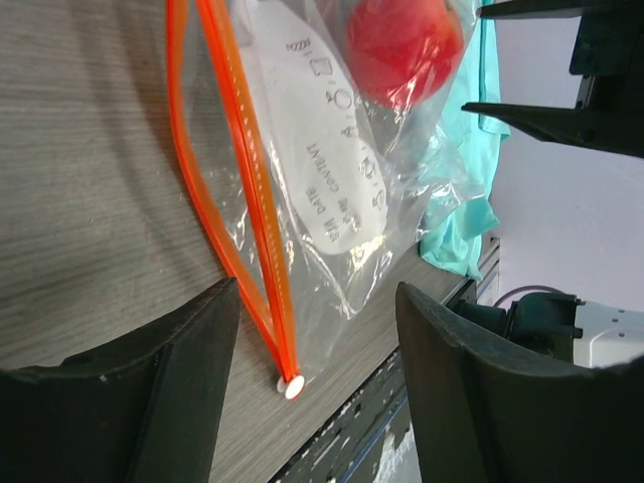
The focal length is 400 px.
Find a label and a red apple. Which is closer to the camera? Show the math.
Label: pixel (305, 100), depth ~ 17.0 cm
Red apple: pixel (406, 44), depth ~ 24.1 cm
Depths: 17.0 < 24.1
Closer: label
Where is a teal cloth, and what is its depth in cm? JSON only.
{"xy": [450, 247], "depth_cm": 44.5}
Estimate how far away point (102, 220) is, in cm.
15.4
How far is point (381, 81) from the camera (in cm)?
25.8
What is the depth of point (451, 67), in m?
0.26
